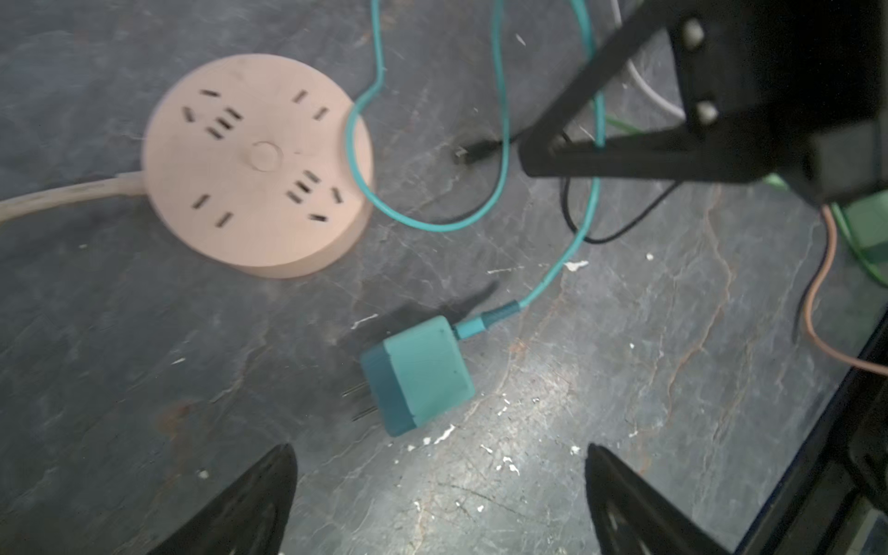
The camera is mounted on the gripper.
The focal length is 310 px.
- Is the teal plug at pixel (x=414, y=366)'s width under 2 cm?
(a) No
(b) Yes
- a
